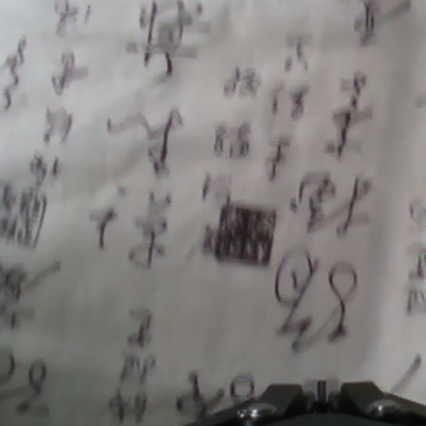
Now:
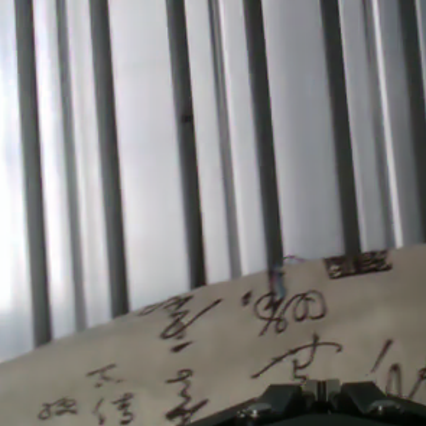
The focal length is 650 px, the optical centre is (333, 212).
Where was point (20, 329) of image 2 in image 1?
out of view
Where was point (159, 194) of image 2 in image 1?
out of view
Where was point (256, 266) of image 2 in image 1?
out of view
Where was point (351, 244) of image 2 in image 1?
out of view
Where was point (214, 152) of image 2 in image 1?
out of view
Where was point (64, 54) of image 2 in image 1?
out of view
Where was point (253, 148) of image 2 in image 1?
out of view
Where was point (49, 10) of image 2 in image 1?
out of view
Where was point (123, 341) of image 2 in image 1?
out of view
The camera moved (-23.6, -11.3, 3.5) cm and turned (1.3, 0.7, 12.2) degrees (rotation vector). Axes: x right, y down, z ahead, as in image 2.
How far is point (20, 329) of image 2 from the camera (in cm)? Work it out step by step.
In image 1: out of view, so can't triangulate
Estimated depth ≈ 32.8 cm
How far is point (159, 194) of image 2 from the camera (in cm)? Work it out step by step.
In image 1: out of view, so can't triangulate
Estimated depth ≈ 33.1 cm
